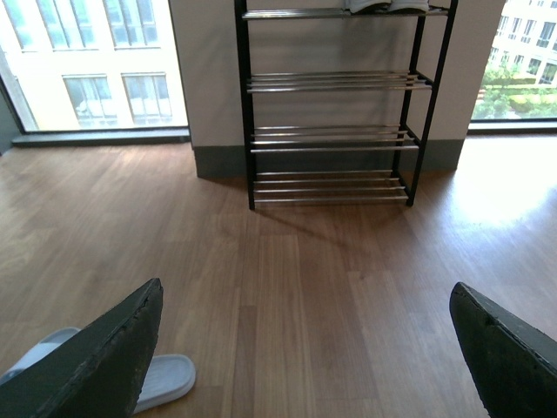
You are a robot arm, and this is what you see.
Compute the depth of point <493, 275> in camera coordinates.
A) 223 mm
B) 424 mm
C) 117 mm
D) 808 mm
D
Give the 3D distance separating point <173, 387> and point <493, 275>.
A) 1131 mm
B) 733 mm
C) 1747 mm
B
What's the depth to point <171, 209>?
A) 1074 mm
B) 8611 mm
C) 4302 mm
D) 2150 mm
A
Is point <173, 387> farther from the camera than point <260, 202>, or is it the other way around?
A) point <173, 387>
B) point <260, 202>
B
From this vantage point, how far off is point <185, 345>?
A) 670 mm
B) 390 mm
A
